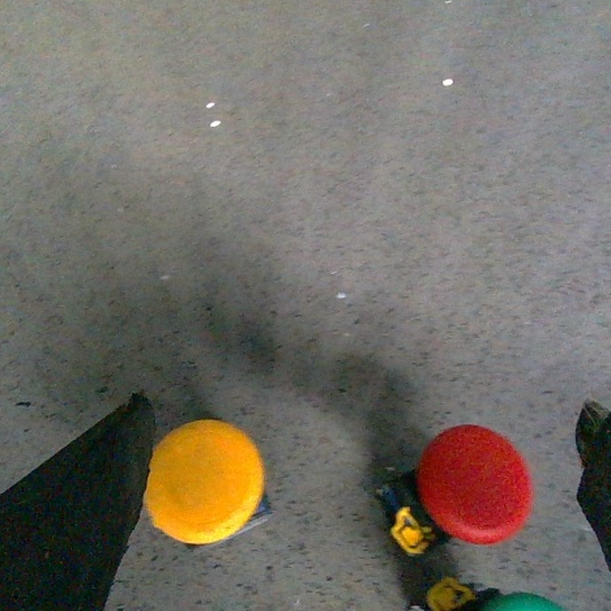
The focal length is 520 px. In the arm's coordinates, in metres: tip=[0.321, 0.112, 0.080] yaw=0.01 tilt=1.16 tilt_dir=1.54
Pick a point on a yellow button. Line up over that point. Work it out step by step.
Yellow button: pixel (206, 481)
Spot straight below the gripper: (295, 556)
Gap right in the image ≈ -0.034 m
Gap up in the image ≈ 0.007 m
Image right, in the arm's axes = (cos(yaw), sin(yaw)) = (cos(0.01), sin(0.01)) = (1.000, 0.010)
Image up, in the arm's axes = (-sin(yaw), cos(yaw)) = (-0.010, 1.000)
Move = gap right × image right + gap up × image up = -0.034 × (1.000, 0.010) + 0.007 × (-0.010, 1.000) = (-0.034, 0.007) m
New position = tip + move = (0.321, 0.112) + (-0.034, 0.007) = (0.287, 0.119) m
Length of the move = √((-0.034)² + 0.007²) = 0.035 m
Already lined up (within 0.02 m)? 0.035 ≥ 0.02, so no
